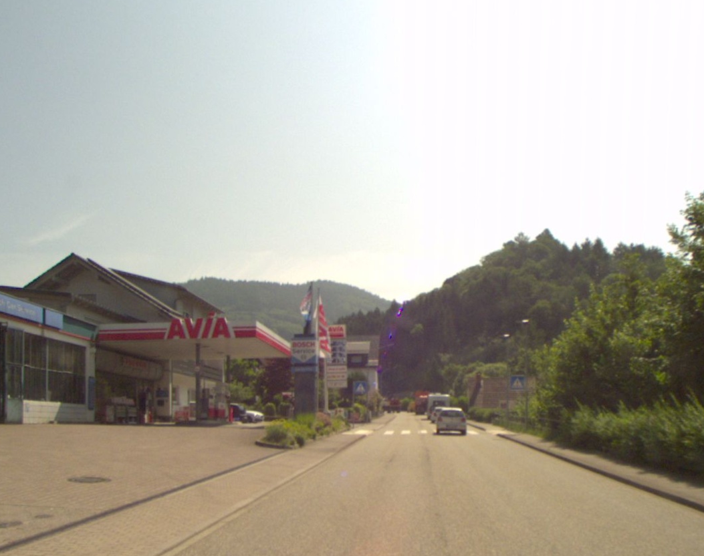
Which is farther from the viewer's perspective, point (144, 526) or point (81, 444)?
point (81, 444)

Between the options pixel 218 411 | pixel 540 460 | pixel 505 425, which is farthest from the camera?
pixel 505 425

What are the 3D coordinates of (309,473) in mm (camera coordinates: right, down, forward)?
(-1136, 5110, 15327)

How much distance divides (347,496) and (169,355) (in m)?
25.7

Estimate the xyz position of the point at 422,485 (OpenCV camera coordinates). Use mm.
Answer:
(1544, 4540, 12727)

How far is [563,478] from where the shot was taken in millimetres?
14462

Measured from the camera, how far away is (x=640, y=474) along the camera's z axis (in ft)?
47.2

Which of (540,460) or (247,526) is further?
(540,460)

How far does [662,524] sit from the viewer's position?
8.70 m

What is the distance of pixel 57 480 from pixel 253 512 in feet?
14.1

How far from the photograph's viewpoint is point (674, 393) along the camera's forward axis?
1599 centimetres

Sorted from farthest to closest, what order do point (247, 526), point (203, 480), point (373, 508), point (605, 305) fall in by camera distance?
1. point (605, 305)
2. point (203, 480)
3. point (373, 508)
4. point (247, 526)

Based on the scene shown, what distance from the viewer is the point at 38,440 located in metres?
17.6

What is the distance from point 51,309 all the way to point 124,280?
736 cm

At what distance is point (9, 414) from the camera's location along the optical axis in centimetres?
2234

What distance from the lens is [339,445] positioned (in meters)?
24.1

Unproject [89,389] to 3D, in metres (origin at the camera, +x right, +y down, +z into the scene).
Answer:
(-12.27, 5.29, 28.27)

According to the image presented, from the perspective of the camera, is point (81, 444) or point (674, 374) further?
point (81, 444)

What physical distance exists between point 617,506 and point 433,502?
3306mm

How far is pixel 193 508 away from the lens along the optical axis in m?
9.61

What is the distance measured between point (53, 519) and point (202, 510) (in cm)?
223

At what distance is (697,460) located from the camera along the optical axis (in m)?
11.4

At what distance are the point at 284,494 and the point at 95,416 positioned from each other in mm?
20345
